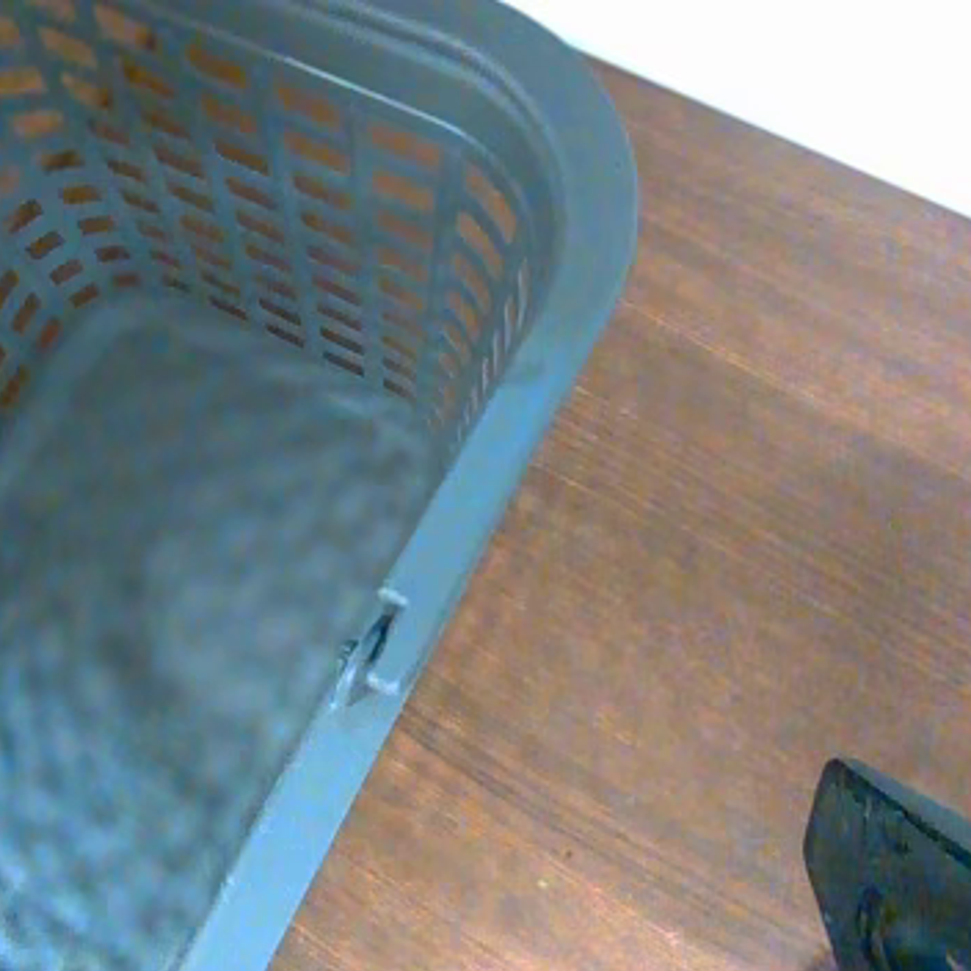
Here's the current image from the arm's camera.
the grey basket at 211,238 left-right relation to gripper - left
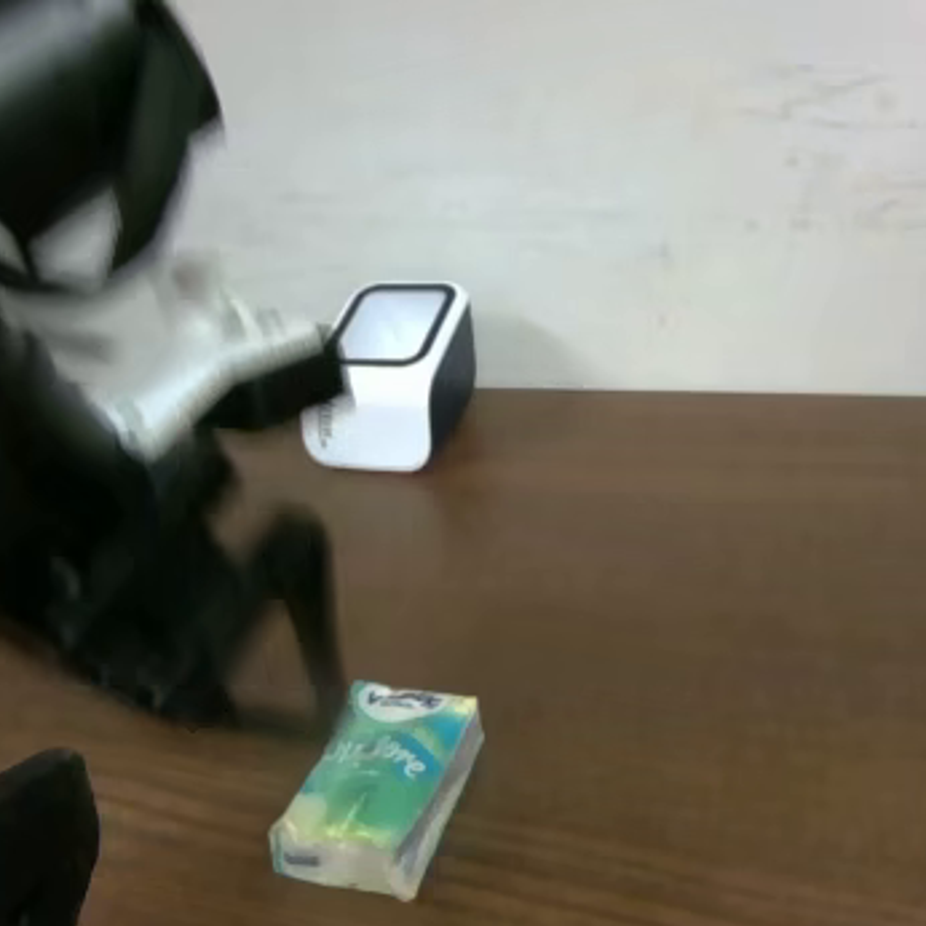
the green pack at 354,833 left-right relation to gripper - left
